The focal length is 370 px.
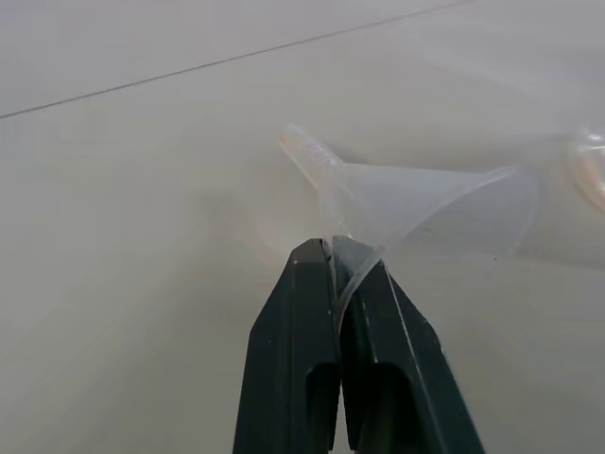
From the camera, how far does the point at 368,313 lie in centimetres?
6.4

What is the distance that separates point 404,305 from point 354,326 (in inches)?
0.39

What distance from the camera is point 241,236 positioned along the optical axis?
0.120 meters

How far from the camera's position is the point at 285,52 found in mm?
211

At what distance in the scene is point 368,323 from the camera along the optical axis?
62 mm

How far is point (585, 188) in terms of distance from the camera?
0.151 metres

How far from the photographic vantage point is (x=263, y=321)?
6.4 cm

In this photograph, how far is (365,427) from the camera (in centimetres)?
6.3

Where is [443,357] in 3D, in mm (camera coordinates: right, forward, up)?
(23, 60, -21)

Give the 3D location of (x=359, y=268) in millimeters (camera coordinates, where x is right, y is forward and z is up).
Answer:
(11, 74, -8)

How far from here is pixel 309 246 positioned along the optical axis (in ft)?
0.274

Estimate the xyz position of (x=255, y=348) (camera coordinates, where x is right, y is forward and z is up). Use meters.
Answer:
(-0.008, 0.061, -0.020)

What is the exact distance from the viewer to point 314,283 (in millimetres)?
68
